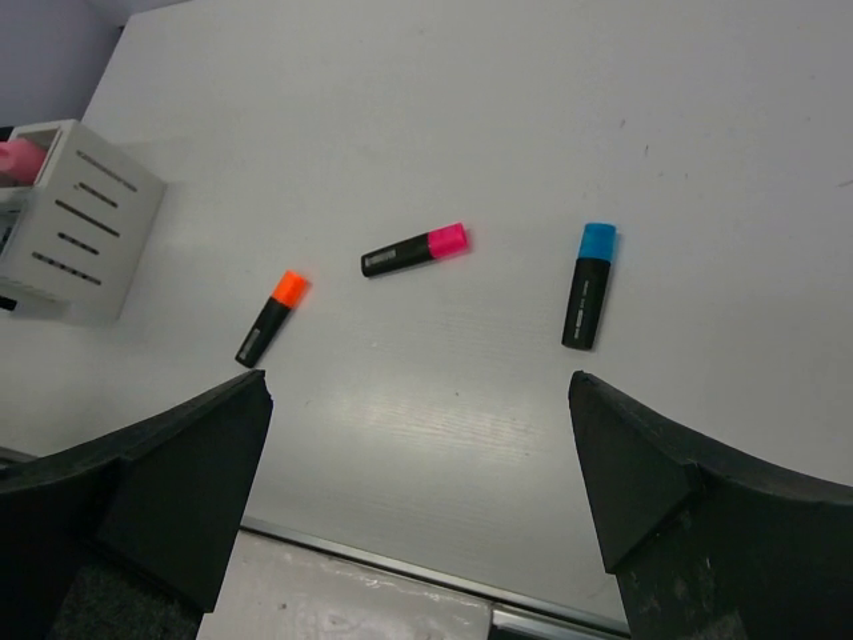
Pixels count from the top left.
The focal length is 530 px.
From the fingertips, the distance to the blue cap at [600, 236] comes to 317 millimetres.
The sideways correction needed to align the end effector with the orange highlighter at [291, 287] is 143 millimetres to the left.
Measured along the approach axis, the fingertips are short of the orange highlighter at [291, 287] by 276 millimetres.
